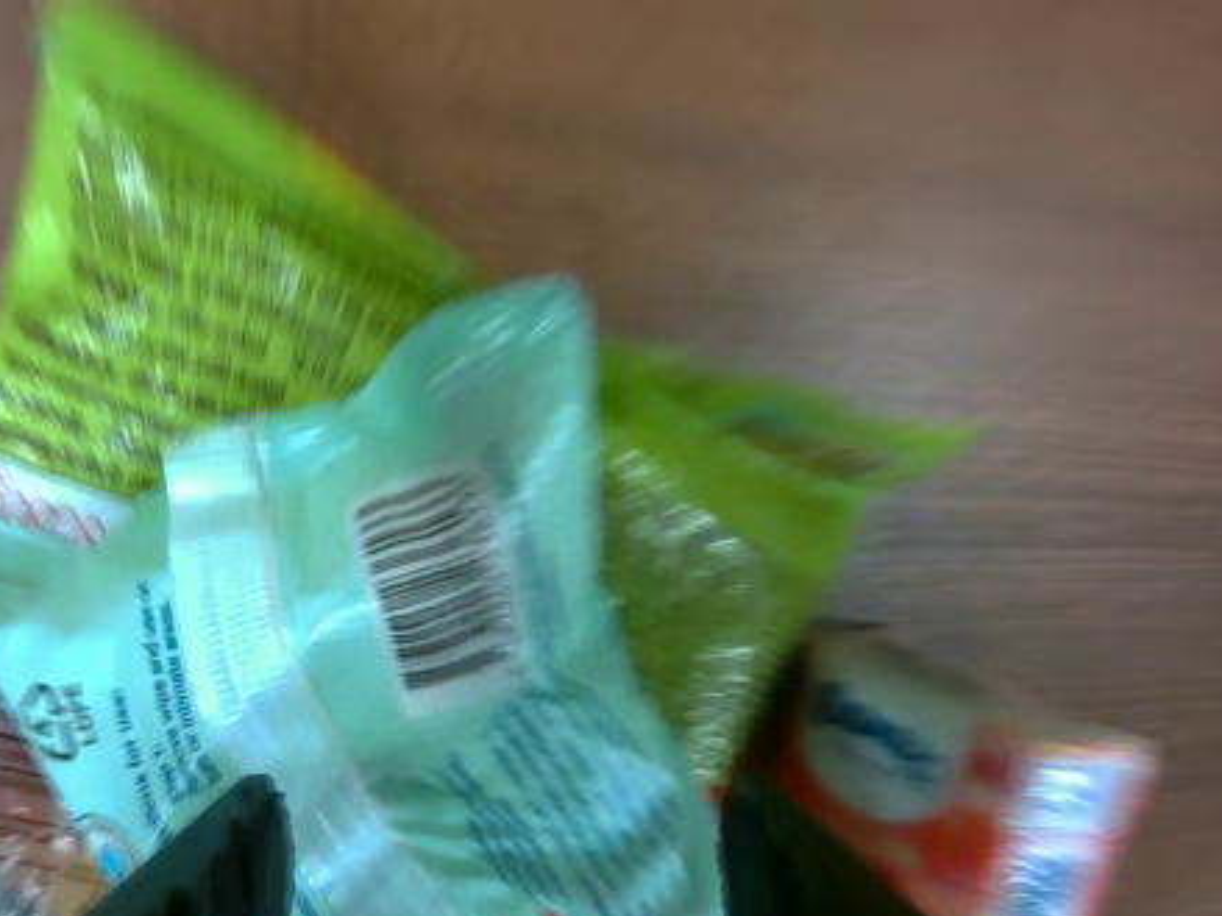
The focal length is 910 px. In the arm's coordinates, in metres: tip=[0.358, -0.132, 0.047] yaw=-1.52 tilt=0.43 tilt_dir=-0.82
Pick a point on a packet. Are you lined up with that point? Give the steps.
Packet: at (975, 792)
Spot straight below the gripper: (388, 646)
Offset right in the image ≈ 0.080 m
Offset up in the image ≈ -0.017 m
Image right, in the arm's axes = (cos(yaw), sin(yaw)) = (cos(-1.52), sin(-1.52)) = (0.051, -0.999)
Image up, in the arm's axes = (-sin(yaw), cos(yaw)) = (0.999, 0.051)
Move = offset right × image right + offset up × image up = 0.080 × (0.051, -0.999) + (-0.017) × (0.999, 0.051) = (-0.013, -0.081) m
Target = tip + move = (0.358, -0.132) + (-0.013, -0.081) = (0.345, -0.213) m
Length of the move = √((-0.013)² + (-0.081)²) = 0.082 m
Lined up (within 0.02 m)? 0.082 ≥ 0.02, so no
